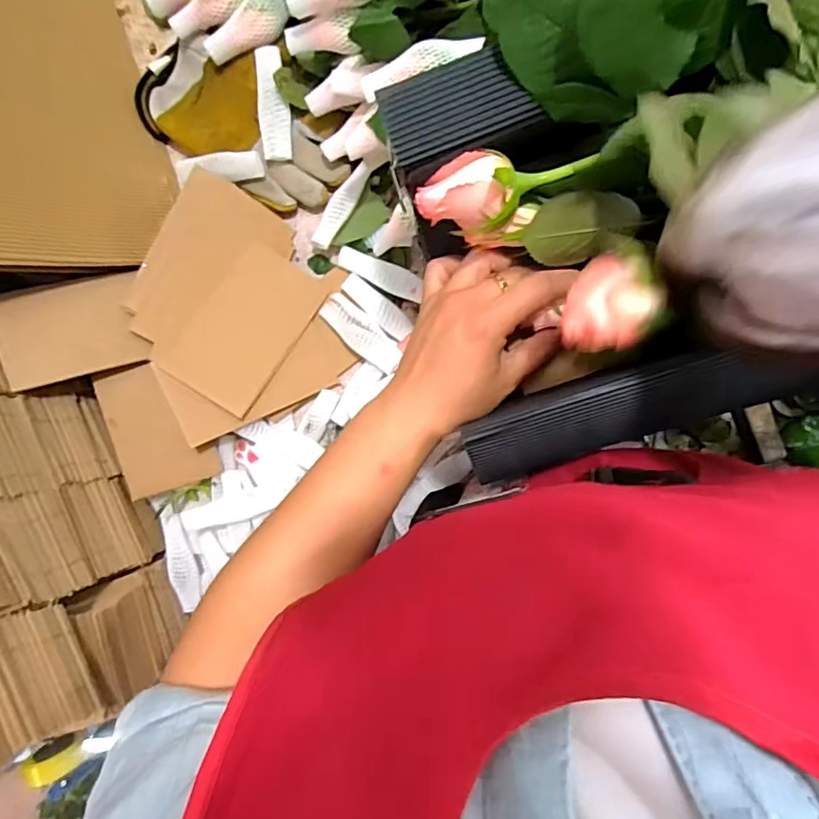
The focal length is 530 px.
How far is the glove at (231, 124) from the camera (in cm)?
47.3
